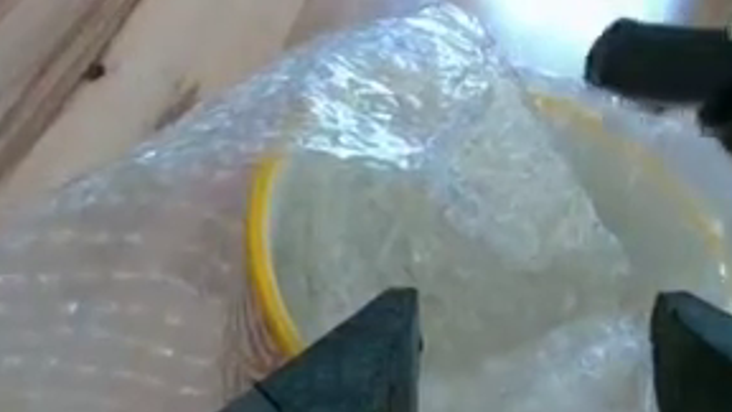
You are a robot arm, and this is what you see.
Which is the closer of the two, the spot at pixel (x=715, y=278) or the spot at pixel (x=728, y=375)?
The spot at pixel (x=728, y=375)
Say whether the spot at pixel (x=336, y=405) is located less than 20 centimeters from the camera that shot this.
Yes
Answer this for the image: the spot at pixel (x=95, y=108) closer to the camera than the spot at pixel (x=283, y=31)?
Yes
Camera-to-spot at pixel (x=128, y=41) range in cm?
28.9 centimeters
